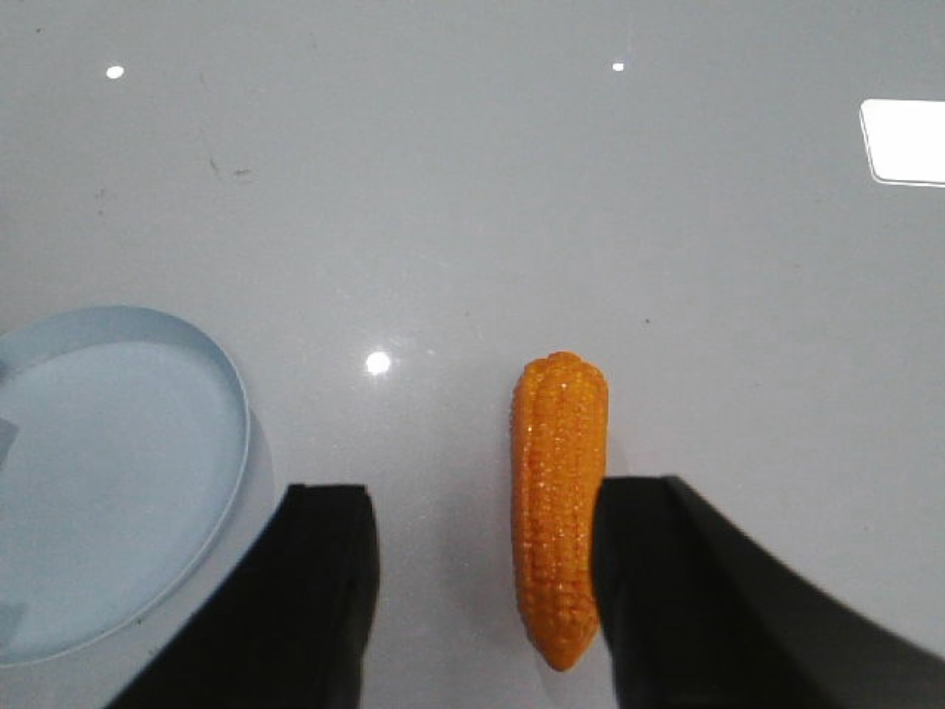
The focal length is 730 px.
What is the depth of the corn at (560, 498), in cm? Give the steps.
Actual size ≈ 13.6 cm
Edges: (560, 352), (560, 669)
Size in pixels = 669 - 352 = 317 px
Distance = focal length × actual size / size in pixels = 730 × 13.6 / 317 = 31.3 cm
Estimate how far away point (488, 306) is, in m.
0.41
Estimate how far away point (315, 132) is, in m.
0.49
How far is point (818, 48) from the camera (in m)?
0.51
